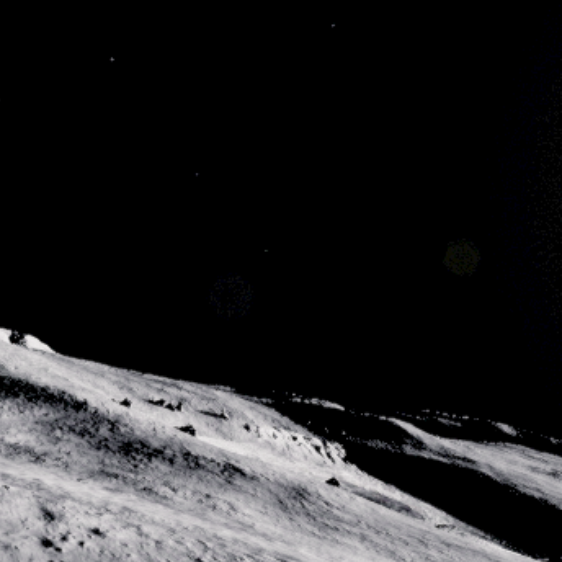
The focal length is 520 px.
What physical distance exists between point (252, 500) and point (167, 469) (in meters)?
11.4

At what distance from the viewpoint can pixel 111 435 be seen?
7476 centimetres

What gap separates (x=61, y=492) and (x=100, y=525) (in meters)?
7.62

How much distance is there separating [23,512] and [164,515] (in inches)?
457

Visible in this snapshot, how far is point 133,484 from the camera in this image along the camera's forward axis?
49817 mm

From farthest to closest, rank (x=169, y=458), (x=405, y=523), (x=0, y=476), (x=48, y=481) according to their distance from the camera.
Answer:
(x=169, y=458) → (x=405, y=523) → (x=48, y=481) → (x=0, y=476)

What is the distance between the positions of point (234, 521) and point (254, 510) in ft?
27.6

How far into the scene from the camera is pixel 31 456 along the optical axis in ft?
181

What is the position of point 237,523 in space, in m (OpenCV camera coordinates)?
(-2.84, 18.93, 41.64)

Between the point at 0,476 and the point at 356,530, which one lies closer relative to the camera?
the point at 0,476

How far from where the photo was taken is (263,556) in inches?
917

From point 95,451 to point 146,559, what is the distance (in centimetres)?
5020

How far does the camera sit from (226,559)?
20.2m

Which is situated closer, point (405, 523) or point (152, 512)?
point (152, 512)

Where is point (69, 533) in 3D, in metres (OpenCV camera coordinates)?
(-6.63, 8.33, 18.53)

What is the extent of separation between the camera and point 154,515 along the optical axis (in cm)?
2762

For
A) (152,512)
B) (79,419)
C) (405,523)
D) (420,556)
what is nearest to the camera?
(152,512)

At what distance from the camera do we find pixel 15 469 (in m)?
40.9

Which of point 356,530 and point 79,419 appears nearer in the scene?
point 356,530

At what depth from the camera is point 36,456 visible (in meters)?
55.5

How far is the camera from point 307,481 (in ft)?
236

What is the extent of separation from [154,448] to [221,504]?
942 inches

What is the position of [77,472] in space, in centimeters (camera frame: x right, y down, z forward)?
(-1734, 1728, 5026)
